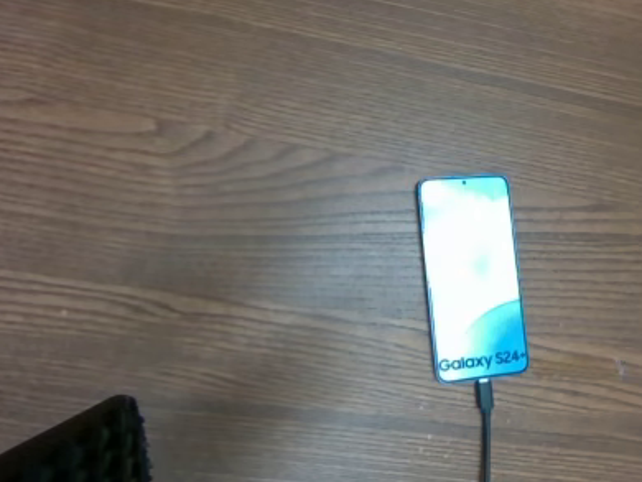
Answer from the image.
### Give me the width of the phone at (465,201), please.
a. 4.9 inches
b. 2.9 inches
b. 2.9 inches

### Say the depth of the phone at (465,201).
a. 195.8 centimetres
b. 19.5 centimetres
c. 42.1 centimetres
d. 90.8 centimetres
c. 42.1 centimetres

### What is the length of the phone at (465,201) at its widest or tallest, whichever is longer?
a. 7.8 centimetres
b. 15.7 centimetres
b. 15.7 centimetres

